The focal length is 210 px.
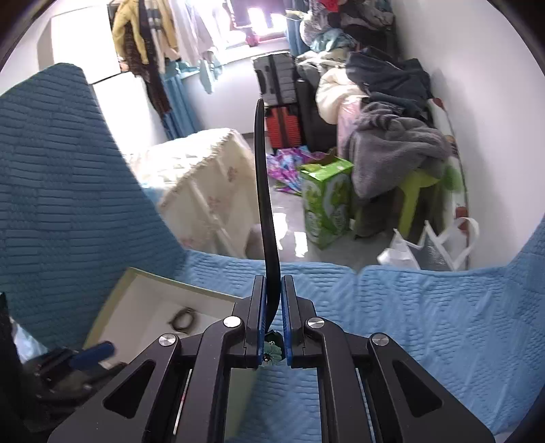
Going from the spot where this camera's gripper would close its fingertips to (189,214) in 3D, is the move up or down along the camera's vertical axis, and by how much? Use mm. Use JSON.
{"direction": "up", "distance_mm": 70}

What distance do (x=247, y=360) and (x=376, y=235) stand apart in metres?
0.956

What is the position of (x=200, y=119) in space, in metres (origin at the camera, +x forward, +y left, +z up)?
(2.139, 0.821, 1.262)

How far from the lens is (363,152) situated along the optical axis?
1.919 feet

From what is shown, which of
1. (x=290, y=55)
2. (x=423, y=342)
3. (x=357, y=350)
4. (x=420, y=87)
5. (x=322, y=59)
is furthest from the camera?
(x=290, y=55)

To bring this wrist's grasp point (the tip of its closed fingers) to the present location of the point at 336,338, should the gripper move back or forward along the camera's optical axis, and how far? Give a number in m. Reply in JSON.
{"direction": "back", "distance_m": 0.061}

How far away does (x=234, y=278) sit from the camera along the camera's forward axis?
378mm

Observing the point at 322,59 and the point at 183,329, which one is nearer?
the point at 183,329

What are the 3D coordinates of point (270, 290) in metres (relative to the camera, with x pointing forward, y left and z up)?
(0.113, 0.000, -0.035)

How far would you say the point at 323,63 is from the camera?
957 millimetres

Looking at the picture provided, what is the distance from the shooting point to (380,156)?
51.7cm

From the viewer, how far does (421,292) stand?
26.5 cm

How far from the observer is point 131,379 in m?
0.043

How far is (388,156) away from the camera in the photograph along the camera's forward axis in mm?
488

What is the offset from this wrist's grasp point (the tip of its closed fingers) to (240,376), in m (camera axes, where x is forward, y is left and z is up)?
(0.058, 0.034, -0.129)

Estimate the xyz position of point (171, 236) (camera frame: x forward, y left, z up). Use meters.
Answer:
(0.405, 0.207, -0.020)

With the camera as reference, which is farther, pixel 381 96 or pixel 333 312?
pixel 381 96

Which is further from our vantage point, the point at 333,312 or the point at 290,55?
the point at 290,55

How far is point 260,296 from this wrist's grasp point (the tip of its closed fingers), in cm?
3.1

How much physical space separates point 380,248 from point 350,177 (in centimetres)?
34.7

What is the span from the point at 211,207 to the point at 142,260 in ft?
0.953

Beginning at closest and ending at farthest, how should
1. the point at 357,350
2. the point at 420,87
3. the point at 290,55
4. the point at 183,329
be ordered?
the point at 357,350, the point at 183,329, the point at 420,87, the point at 290,55

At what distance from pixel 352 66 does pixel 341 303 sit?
932 mm

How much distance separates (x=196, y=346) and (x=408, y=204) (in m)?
0.655

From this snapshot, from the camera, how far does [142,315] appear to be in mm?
315

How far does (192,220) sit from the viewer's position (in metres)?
0.520

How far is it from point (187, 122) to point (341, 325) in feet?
8.042
